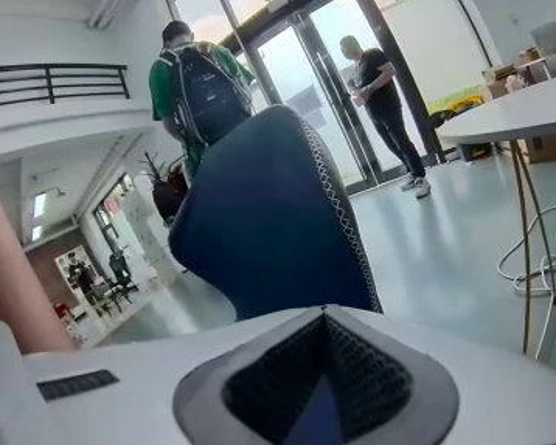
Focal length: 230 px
Say the depth of the point at <219, 36>.
Answer:
2.76 meters
Say the depth of the point at <379, 157>.
Answer:
2.50 meters
Say the depth of the point at <143, 247>.
Answer:
4.17 meters
Say the depth of the point at <541, 196>.
Answer:
0.78 meters
Say the depth of the point at <462, 59>.
Answer:
1.63 meters
Say the depth of the point at <111, 155>.
Answer:
4.22 meters
